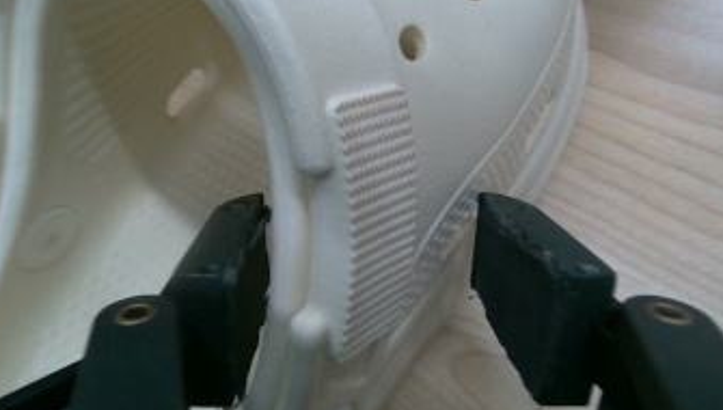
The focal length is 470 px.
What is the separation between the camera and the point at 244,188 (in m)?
0.16

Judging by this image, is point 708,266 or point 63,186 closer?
point 63,186

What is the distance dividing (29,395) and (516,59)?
106 millimetres

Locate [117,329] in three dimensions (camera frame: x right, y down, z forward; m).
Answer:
(-0.032, 0.016, 0.059)

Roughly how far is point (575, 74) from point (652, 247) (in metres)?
0.05

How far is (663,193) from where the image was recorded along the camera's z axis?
140mm

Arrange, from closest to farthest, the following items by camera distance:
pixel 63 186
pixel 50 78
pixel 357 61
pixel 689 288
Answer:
1. pixel 357 61
2. pixel 50 78
3. pixel 63 186
4. pixel 689 288

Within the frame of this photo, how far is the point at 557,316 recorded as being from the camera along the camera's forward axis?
0.07 m

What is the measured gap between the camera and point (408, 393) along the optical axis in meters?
0.13

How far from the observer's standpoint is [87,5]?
8.7cm

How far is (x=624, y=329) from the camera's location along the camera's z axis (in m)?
0.07

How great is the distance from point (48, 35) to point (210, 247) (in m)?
0.05

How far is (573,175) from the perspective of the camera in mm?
146

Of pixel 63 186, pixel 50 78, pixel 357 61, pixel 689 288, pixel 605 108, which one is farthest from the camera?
pixel 605 108

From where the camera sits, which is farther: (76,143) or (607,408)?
(76,143)

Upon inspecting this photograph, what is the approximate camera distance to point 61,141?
100 millimetres

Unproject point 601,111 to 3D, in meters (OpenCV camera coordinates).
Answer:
(0.076, -0.030, 0.153)

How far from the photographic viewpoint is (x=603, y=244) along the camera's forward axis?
0.14 metres

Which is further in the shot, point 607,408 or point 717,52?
point 717,52

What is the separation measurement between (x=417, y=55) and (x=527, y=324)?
4.9 centimetres

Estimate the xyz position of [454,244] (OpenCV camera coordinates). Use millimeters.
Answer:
(18, 8, 91)

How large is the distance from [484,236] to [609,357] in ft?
0.09
